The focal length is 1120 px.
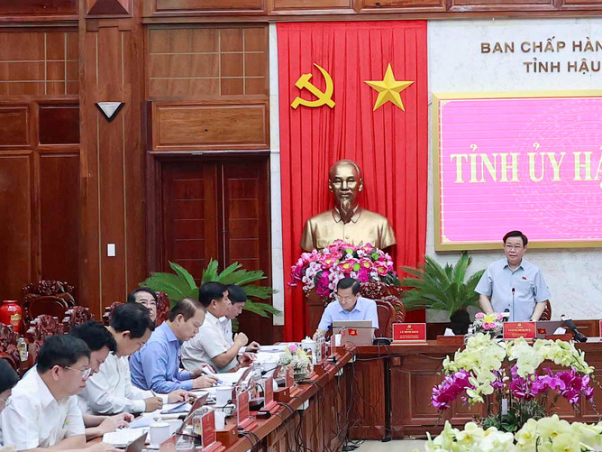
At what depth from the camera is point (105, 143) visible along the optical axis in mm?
10094

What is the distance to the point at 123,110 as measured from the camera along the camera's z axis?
10.0 meters

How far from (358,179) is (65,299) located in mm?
2692

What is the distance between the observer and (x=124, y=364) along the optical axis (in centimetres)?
539

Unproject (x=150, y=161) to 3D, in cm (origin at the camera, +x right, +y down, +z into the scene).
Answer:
(-126, -56, 1009)

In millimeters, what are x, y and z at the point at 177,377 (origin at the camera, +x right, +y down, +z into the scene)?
(-637, 809, 6286)

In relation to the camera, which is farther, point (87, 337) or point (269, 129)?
point (269, 129)

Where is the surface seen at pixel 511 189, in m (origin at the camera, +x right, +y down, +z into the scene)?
(1.83, -0.32, 9.67)

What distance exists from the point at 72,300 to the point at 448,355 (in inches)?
153

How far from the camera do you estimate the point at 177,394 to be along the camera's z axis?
5.36 meters

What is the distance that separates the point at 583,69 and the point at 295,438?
16.9 feet

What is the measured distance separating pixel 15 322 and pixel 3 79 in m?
2.17

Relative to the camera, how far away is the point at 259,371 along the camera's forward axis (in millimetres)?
5832

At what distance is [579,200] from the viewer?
956 cm

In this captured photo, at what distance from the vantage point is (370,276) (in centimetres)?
884

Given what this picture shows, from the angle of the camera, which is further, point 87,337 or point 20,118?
point 20,118

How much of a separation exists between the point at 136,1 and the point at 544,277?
423 cm

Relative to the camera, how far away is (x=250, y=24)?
10.00 metres

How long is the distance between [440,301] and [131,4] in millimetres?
3668

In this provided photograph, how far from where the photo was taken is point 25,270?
34.4 ft
